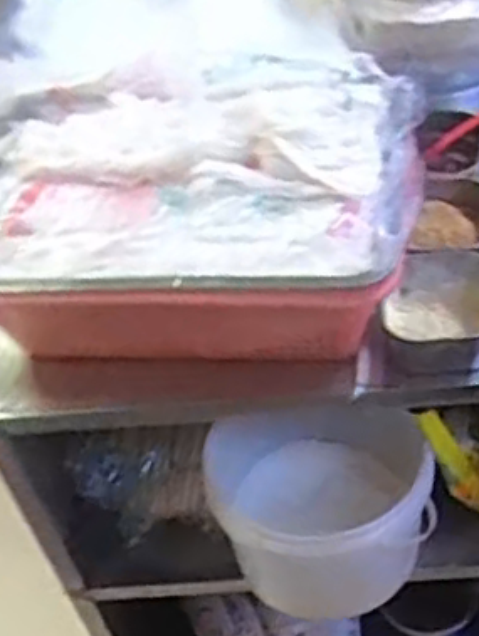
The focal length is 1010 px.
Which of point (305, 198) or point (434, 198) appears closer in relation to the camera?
point (305, 198)

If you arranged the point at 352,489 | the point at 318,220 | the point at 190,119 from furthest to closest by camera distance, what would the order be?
the point at 352,489 → the point at 190,119 → the point at 318,220

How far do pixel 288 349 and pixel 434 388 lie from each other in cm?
13.3

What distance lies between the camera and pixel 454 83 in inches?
40.96

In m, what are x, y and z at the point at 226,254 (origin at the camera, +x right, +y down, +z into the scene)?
(-0.010, -0.049, 0.834)

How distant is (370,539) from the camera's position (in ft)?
3.195

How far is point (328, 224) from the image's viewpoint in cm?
83.2

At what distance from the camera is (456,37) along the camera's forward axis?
99.7 cm

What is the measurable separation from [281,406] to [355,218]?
8.06 inches

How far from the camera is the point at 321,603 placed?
104.7 cm

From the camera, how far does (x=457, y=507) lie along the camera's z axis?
3.596 ft

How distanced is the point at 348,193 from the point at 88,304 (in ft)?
0.749

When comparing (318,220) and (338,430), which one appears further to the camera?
(338,430)

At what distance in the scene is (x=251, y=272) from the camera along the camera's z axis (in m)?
0.811

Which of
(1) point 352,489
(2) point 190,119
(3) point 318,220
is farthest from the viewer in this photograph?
(1) point 352,489

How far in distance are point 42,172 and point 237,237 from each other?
0.616 feet

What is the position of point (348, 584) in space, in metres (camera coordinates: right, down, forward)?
(0.113, 0.279, 1.033)

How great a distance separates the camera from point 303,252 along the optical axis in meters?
0.816

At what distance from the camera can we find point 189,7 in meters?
1.166

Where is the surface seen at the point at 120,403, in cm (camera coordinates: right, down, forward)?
(-10.5, 7.7, 91.2)

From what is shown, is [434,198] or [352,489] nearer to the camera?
[434,198]

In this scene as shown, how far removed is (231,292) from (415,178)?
18.4cm

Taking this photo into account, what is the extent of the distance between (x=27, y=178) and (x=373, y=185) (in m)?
0.295
